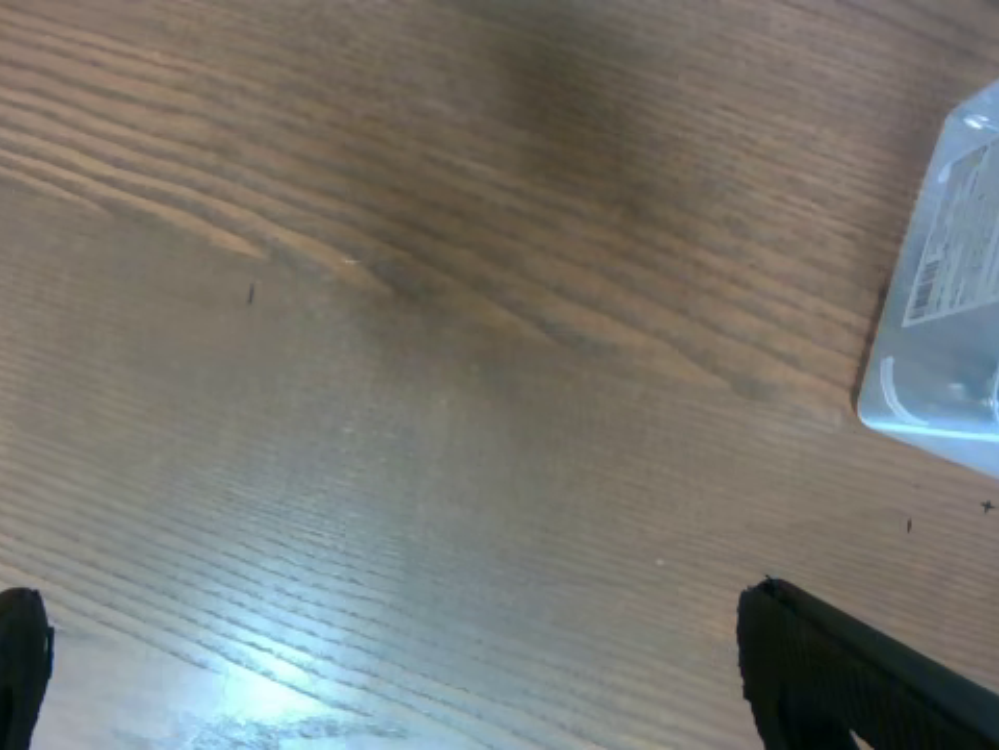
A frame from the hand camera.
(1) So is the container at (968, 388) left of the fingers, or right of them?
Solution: right
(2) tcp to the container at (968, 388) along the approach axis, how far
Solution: It's 13.6 centimetres.
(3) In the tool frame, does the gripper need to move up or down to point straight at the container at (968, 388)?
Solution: The gripper should go down.
